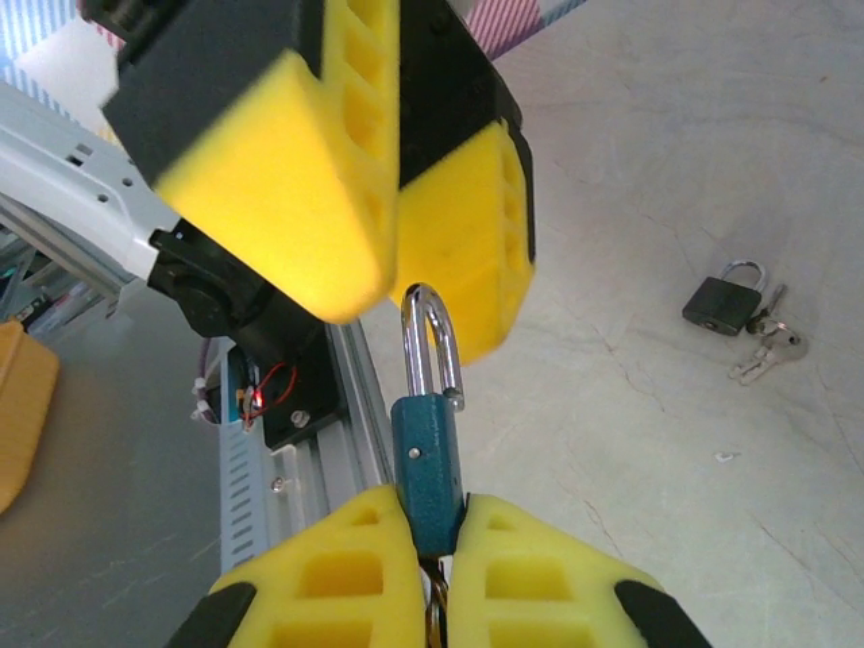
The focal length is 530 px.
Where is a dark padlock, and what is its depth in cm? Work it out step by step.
Location: (721, 307)
Opposite edges: (706, 279), (752, 313)
Size in the image = sqrt((752 - 706)^2 + (313 - 279)^2) = 57 px
Real size: about 3.2 cm
Depth = focal length * real size / size in the image = 530 * 3.2 / 57 = 29.8 cm
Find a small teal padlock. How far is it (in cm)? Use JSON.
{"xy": [424, 424], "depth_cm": 8.3}
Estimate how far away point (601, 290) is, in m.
0.357
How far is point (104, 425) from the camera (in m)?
0.527
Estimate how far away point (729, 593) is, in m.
0.231
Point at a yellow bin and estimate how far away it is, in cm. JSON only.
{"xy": [29, 365], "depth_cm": 58.3}
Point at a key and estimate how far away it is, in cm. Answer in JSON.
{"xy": [785, 344], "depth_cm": 28.2}
